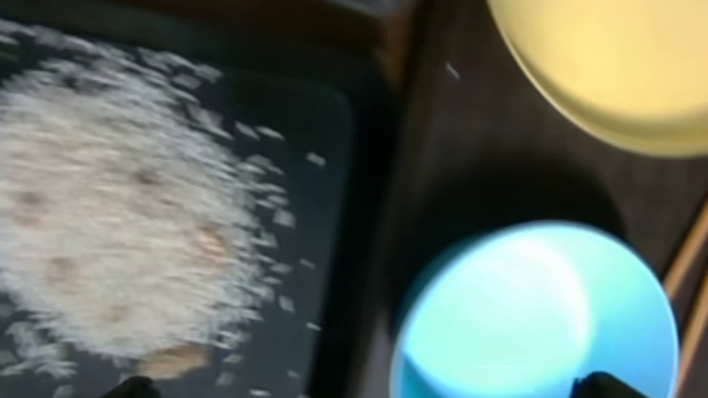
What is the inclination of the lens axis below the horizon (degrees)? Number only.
78

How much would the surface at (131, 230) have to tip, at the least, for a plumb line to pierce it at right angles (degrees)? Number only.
1

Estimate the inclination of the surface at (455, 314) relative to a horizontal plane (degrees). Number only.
2

